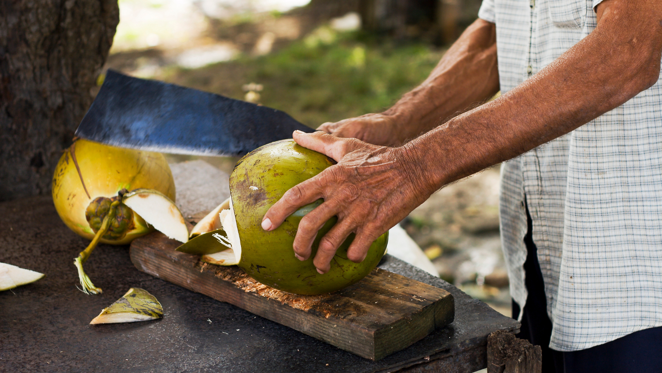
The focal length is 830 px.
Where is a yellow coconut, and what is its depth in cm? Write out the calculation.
Pixel: (102, 186)
Endpoints: (53, 197), (171, 176)
Span in pixels = √((171 − 53)² + (197 − 176)²) = 120 px
Real span ≈ 16.9 cm
Distance = focal length × real span ÷ span in pixels = 830 × 16.9 ÷ 120 = 116.9 cm
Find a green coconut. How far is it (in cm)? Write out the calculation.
Pixel: (279, 241)
Endpoints: (246, 155), (328, 292)
Span in pixels = √((328 − 246)² + (292 − 155)²) = 160 px
Real span ≈ 18.6 cm
Distance = focal length × real span ÷ span in pixels = 830 × 18.6 ÷ 160 = 96.5 cm
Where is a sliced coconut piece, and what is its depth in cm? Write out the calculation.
Pixel: (131, 308)
Endpoints: (89, 322), (160, 303)
Span in pixels = √((160 − 89)² + (322 − 303)²) = 73 px
Real span ≈ 9.0 cm
Distance = focal length × real span ÷ span in pixels = 830 × 9.0 ÷ 73 = 102.3 cm
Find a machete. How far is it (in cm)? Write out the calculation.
Pixel: (179, 119)
Endpoints: (87, 111), (312, 131)
Span in pixels = √((312 − 87)² + (131 − 111)²) = 226 px
Real span ≈ 30.7 cm
Distance = focal length × real span ÷ span in pixels = 830 × 30.7 ÷ 226 = 112.7 cm
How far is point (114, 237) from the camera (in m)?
1.182
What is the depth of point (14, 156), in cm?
141.9
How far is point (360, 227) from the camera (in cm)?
93.9
